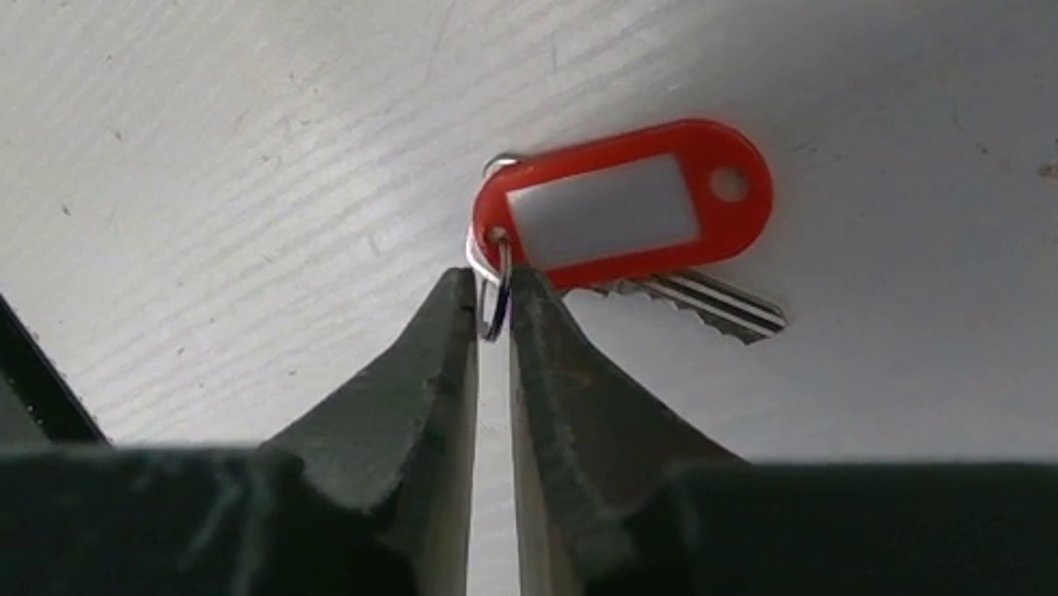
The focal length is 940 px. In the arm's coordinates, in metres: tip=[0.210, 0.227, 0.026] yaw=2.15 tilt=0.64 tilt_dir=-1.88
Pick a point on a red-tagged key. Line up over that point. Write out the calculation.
Red-tagged key: at (629, 206)
Where the gripper would land: (520, 257)
Error right in the picture ≈ 0.019 m
Error up in the picture ≈ 0.014 m
Picture right, in the arm's axes = (cos(yaw), sin(yaw)) = (cos(2.15), sin(2.15)) = (-0.547, 0.837)
Picture up, in the arm's axes = (-sin(yaw), cos(yaw)) = (-0.837, -0.547)
Move = error right × picture right + error up × picture up = 0.019 × (-0.547, 0.837) + 0.014 × (-0.837, -0.547) = (-0.022, 0.008) m
New position = tip + move = (0.210, 0.227) + (-0.022, 0.008) = (0.188, 0.235) m
Distance to move = √((-0.022)² + 0.008²) = 0.023 m
Lined up already (within 0.02 m)? 0.023 ≥ 0.02, so no
